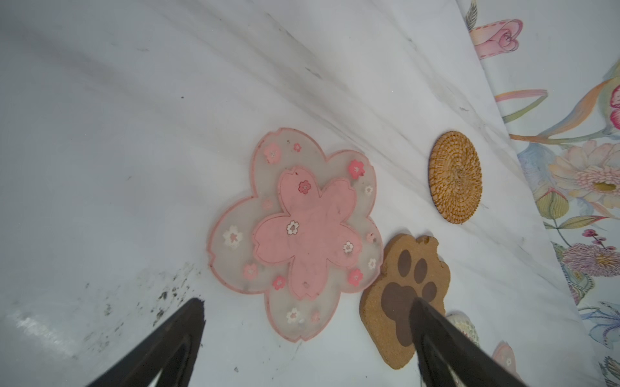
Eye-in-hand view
Input: At what distance from the camera does pixel [552, 284] appear in meters?
Output: 0.401 m
Input: Can you tell how far pixel [236, 369] is from the camera in meters?
Output: 0.149 m
Input: depth of pixel [266, 93]
Give it in meters.
Output: 0.166 m
Input: So how far is pixel [542, 338] from pixel [236, 369] in meters?
Output: 0.516 m
Input: what's the real distance pixel [241, 113] to pixel [181, 38]
Give it in meters.
Output: 0.056 m
Input: Distance of pixel [433, 191] from the lens in meters?
Output: 0.248 m
Input: What's the range from the camera to pixel [181, 38] in meters?
Output: 0.141 m
